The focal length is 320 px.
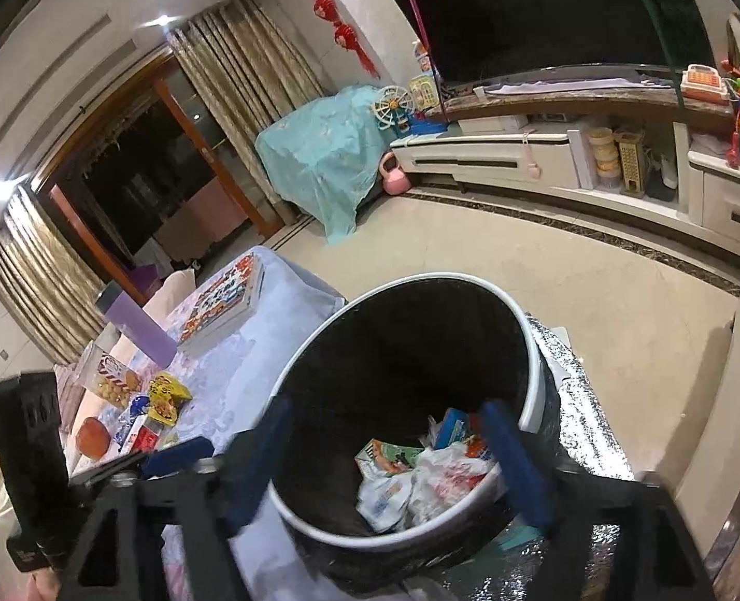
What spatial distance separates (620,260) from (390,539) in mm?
949

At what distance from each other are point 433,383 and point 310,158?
5.792 feet

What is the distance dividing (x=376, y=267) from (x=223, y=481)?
1331mm

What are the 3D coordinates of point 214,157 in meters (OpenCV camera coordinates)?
(-1.335, -1.234, 2.298)

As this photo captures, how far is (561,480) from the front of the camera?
6.3 cm

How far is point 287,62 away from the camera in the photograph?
2.080 m

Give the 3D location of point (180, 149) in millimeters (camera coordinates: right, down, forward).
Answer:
(-2092, -1677, 2764)

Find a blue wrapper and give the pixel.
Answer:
(453,423)

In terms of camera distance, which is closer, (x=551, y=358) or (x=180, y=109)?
(x=551, y=358)

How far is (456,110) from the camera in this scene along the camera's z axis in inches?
43.49

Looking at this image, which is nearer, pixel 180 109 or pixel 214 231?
pixel 180 109

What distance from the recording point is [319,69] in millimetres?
2228

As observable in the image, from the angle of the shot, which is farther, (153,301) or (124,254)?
(124,254)

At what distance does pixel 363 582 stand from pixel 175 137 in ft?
12.573

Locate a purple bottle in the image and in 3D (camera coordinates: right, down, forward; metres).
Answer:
[137,327], at (-0.423, 0.042, 0.466)

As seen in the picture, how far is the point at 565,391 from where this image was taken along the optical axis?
1.273 feet

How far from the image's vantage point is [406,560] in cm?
10.5

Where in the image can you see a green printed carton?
(388, 456)

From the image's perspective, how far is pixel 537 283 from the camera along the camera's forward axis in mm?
839

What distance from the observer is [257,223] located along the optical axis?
2.710 metres
